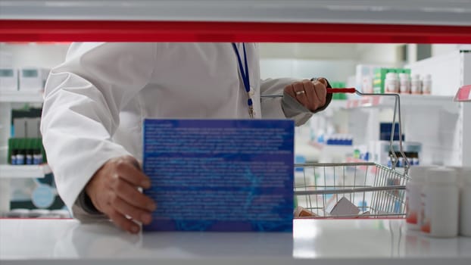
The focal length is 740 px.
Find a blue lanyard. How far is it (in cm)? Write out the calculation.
Pixel: (244, 78)
Endpoints: (235, 43), (252, 117)
Size in pixels = sqrt((252 - 235)**2 + (117 - 43)**2) = 76 px
True size ~ 15.9 cm
Depth = focal length * true size / size in pixels = 740 * 15.9 / 76 = 154.8 cm
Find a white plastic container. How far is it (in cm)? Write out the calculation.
Pixel: (441, 203)
Endpoints: (439, 236), (441, 167)
Size in pixels = sqrt((441 - 439)**2 + (236 - 167)**2) = 69 px
True size ~ 9.8 cm
Depth = focal length * true size / size in pixels = 740 * 9.8 / 69 = 105.1 cm
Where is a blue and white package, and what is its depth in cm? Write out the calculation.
Pixel: (220, 173)
Endpoints: (145, 170), (293, 178)
Size in pixels = sqrt((293 - 145)**2 + (178 - 170)**2) = 148 px
True size ~ 21.1 cm
Depth = focal length * true size / size in pixels = 740 * 21.1 / 148 = 105.5 cm
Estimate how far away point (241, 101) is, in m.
1.56
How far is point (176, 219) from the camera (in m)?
1.07
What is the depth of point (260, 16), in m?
0.99
